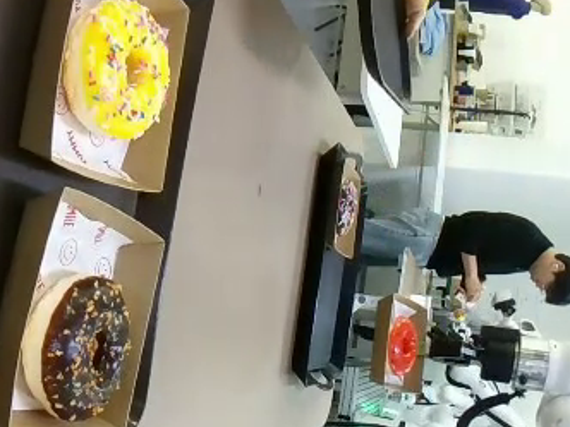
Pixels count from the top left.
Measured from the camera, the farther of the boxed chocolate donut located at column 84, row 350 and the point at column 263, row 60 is the point at column 263, row 60.
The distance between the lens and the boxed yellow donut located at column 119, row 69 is 14 in.
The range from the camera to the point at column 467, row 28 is 171 in.
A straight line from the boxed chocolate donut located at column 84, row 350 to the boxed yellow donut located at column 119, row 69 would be 7 in long.
